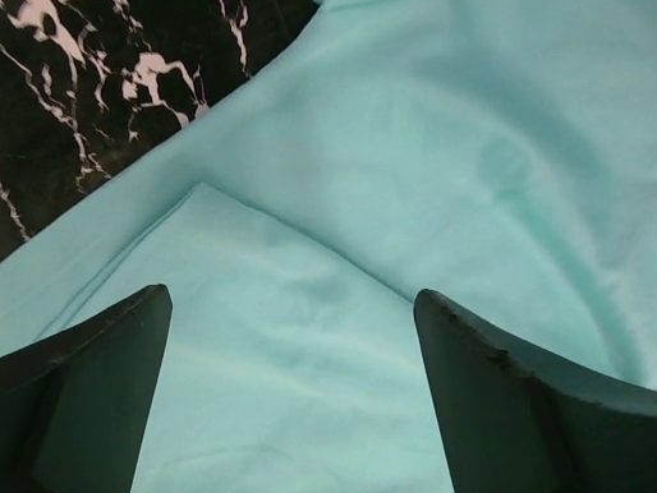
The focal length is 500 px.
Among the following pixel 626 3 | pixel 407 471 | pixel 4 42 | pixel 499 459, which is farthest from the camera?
pixel 407 471

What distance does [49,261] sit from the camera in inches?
9.29

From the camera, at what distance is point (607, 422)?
0.062 m

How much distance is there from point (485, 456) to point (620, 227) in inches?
8.70

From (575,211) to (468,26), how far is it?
0.112 metres

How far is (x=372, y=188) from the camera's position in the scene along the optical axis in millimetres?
248

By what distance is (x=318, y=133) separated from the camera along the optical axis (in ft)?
0.773

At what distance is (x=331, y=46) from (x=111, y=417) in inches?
7.10

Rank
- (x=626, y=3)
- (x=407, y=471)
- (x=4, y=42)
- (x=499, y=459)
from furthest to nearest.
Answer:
1. (x=407, y=471)
2. (x=626, y=3)
3. (x=4, y=42)
4. (x=499, y=459)

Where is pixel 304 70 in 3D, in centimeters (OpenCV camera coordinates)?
(-1.1, -8.0, 22.4)

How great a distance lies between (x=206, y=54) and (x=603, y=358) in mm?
276

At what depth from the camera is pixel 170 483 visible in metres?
0.286

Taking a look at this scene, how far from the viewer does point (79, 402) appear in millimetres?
89

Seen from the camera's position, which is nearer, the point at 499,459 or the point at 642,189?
the point at 499,459

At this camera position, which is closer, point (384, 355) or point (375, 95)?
point (375, 95)

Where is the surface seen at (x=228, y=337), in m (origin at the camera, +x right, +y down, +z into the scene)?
(-0.053, 0.048, 0.262)

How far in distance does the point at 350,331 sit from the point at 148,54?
17.0cm

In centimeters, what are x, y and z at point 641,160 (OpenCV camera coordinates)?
(16.0, -4.5, 26.3)

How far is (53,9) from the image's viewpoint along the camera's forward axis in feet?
0.665

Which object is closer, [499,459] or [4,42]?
[499,459]

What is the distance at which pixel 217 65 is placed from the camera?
220 mm

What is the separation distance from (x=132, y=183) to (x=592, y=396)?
0.209m

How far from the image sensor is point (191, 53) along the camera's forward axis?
217 millimetres
